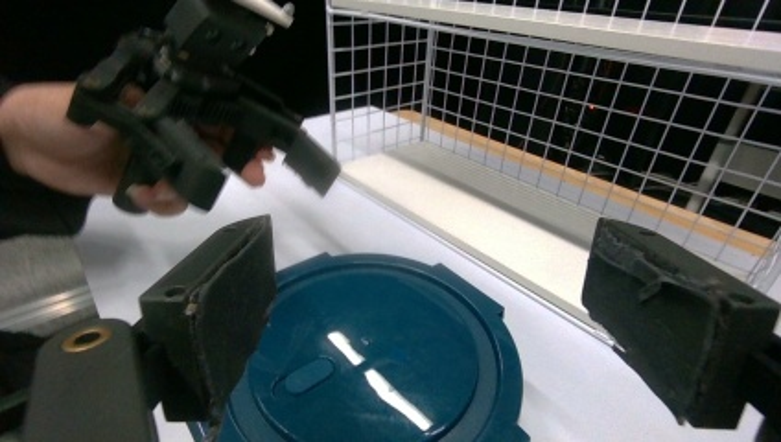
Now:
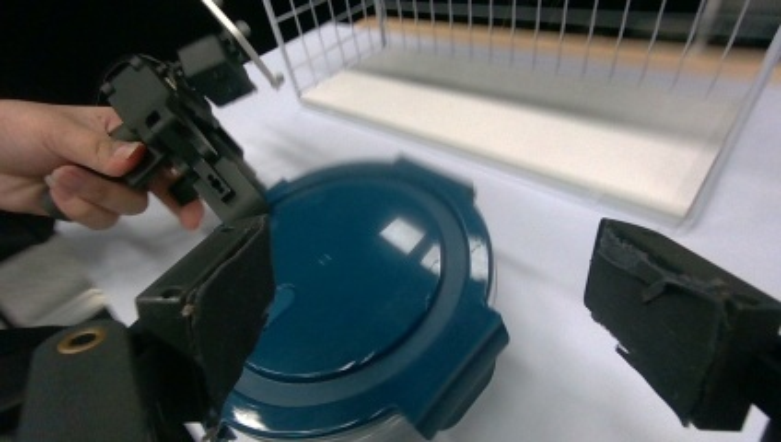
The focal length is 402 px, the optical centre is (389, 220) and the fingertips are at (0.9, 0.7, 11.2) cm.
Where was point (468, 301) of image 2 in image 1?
[499, 418]
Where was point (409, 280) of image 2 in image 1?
[443, 382]
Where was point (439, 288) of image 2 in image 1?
[471, 398]
